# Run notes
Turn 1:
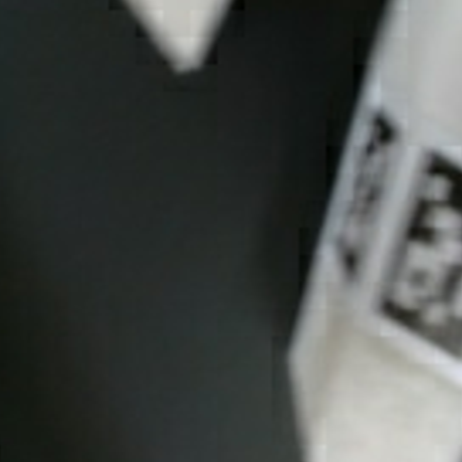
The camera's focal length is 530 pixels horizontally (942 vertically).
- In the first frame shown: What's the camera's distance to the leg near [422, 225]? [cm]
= 10.6
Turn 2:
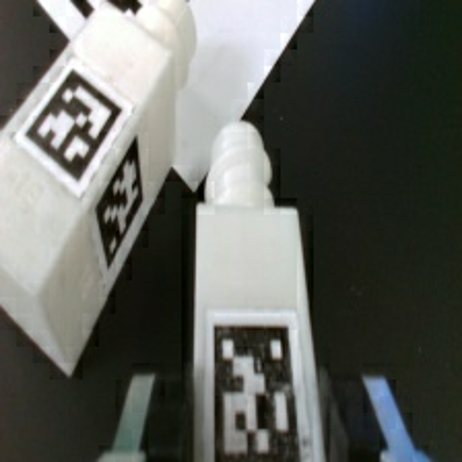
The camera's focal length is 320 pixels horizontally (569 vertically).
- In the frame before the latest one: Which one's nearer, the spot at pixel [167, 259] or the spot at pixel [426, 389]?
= spot at pixel [426, 389]
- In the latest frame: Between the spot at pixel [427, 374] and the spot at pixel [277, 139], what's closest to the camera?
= spot at pixel [427, 374]
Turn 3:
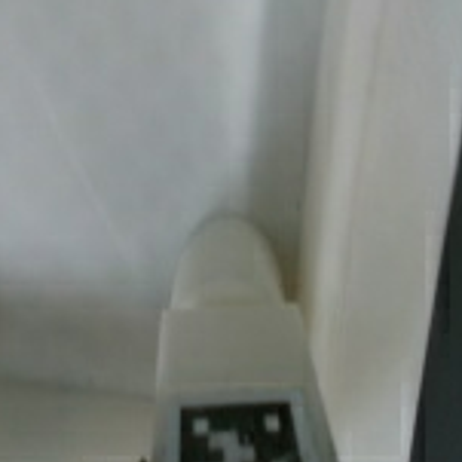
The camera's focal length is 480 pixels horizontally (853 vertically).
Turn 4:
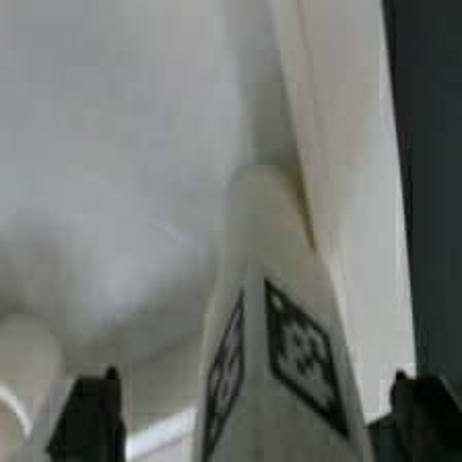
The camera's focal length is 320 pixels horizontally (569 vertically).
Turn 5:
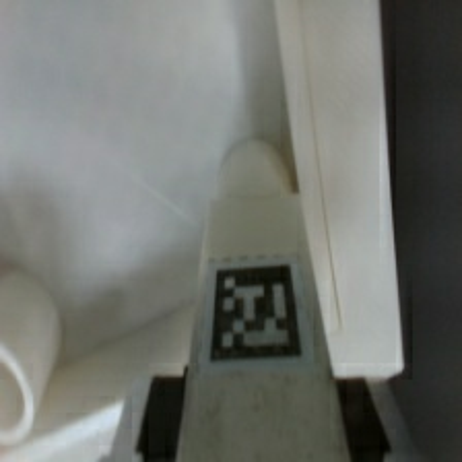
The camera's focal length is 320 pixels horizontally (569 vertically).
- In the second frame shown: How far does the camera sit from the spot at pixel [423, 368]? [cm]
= 12.1
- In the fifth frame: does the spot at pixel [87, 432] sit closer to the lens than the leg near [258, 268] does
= no
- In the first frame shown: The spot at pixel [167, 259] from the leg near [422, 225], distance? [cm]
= 6.0
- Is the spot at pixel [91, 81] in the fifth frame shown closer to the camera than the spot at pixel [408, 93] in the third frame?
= no
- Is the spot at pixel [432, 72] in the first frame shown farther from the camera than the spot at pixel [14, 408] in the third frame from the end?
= no
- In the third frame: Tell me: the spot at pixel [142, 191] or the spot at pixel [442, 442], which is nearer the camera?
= spot at pixel [142, 191]
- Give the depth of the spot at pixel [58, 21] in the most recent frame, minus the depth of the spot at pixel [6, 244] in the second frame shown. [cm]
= 3.5
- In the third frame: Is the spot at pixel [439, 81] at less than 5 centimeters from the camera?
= no
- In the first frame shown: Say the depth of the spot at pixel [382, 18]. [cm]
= 12.8
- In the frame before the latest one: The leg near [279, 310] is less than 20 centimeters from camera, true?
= yes
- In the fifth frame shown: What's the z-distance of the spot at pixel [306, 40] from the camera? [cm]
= 9.1
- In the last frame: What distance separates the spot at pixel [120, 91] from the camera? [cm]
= 12.4
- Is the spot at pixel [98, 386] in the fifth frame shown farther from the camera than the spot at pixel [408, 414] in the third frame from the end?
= yes
